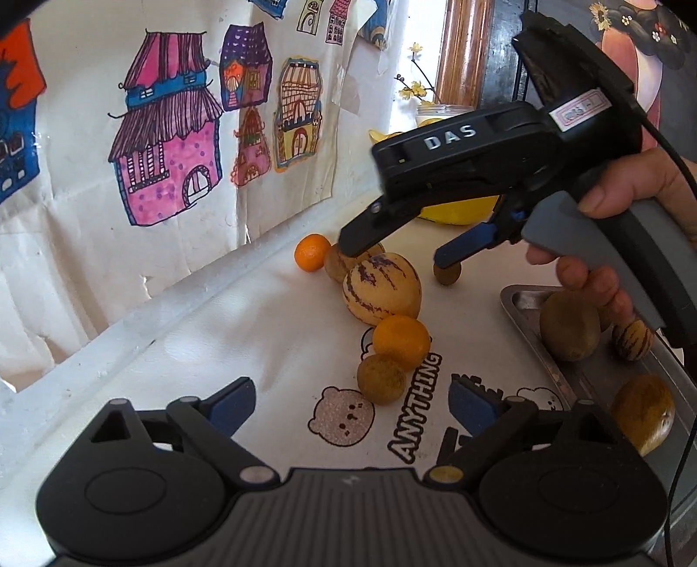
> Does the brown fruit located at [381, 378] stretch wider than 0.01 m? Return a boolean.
true
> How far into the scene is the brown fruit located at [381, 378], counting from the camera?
0.165 m
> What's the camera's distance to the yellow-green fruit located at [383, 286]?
0.203 m
